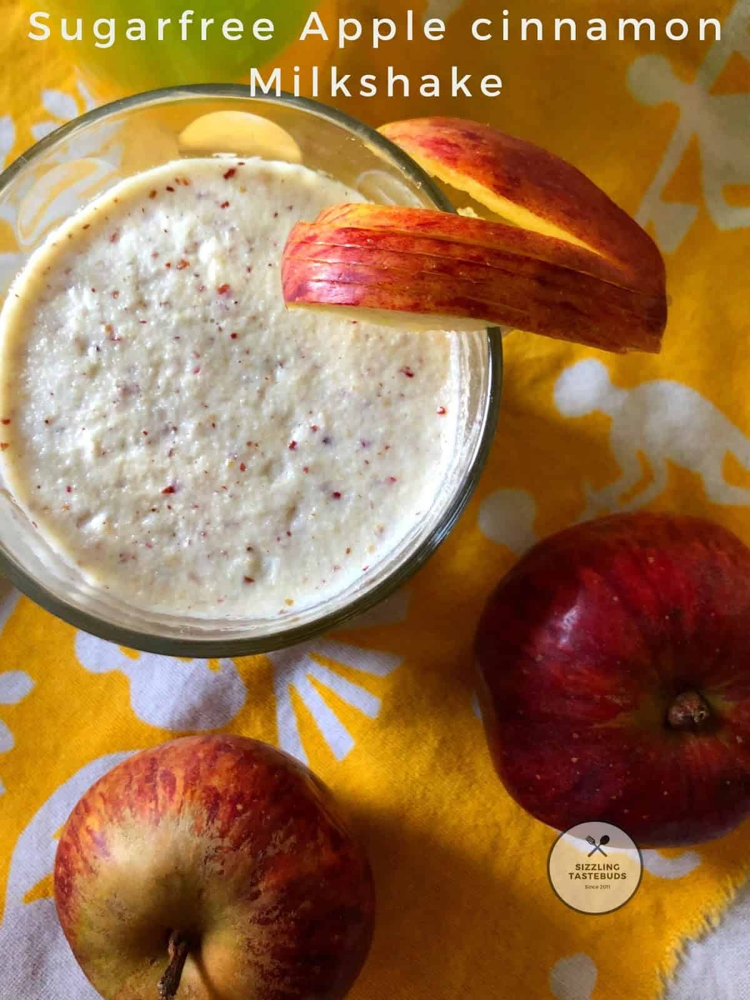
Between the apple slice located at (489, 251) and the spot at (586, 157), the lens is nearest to the apple slice located at (489, 251).
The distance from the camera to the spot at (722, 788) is 315 mm.
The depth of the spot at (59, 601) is 304 mm.
